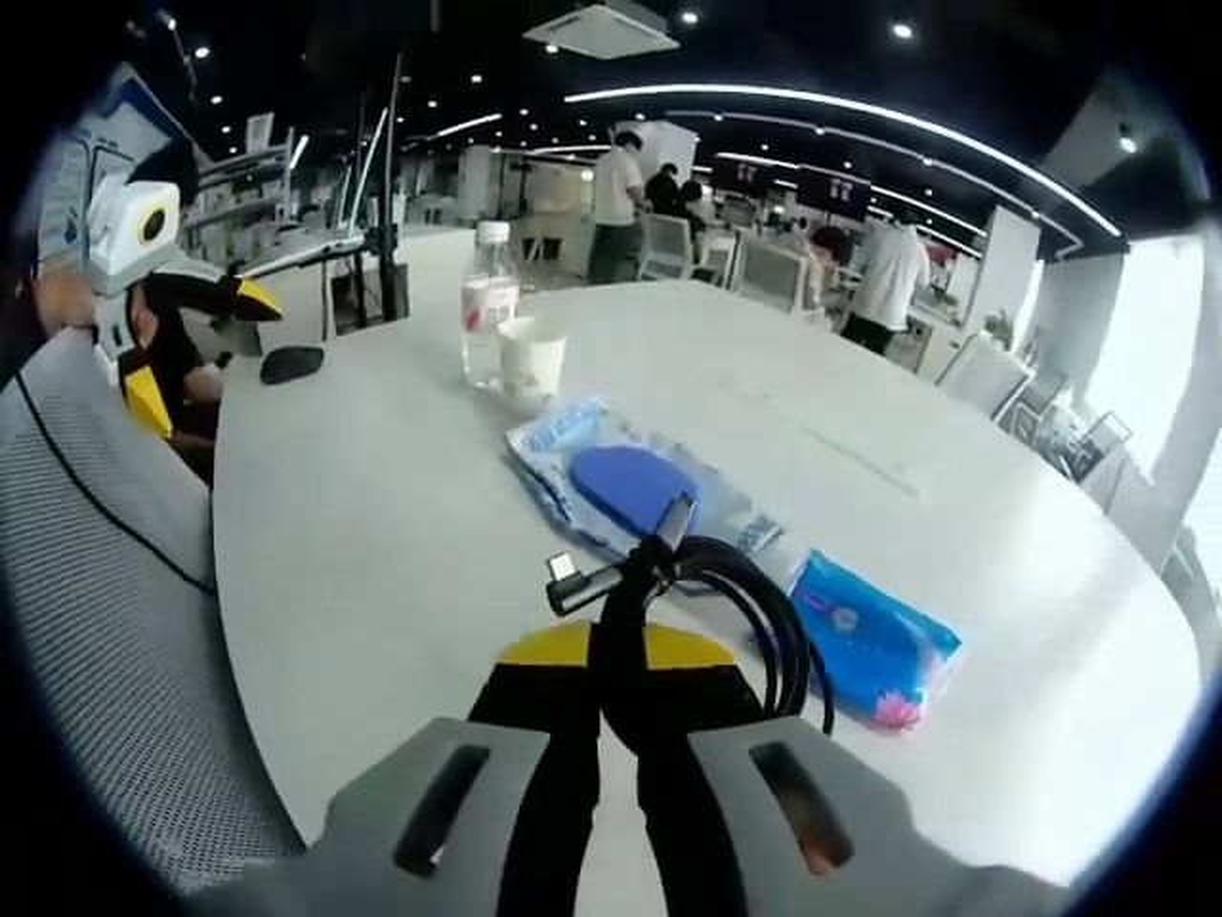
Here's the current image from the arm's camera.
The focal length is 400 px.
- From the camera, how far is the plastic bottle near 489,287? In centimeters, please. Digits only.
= 35.6
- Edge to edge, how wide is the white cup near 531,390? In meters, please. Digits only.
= 0.056
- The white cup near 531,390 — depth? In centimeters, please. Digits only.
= 36.1
